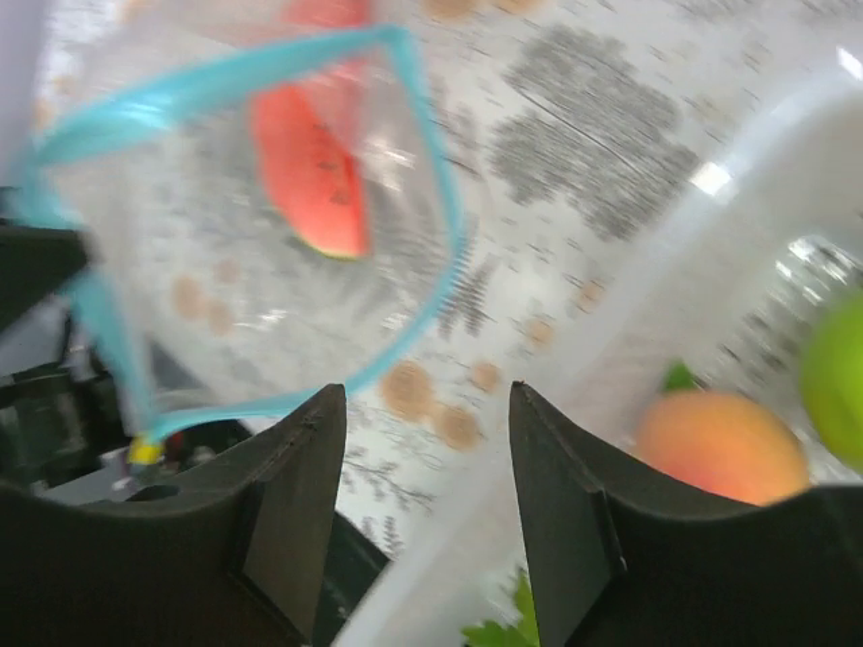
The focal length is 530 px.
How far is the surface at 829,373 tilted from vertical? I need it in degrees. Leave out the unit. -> 19
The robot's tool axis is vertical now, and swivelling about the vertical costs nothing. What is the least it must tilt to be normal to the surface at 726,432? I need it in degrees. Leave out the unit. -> 50
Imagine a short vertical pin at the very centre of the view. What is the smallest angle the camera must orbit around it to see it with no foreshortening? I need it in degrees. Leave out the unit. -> 61
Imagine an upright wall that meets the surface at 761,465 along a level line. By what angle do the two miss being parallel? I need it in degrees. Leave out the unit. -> 50
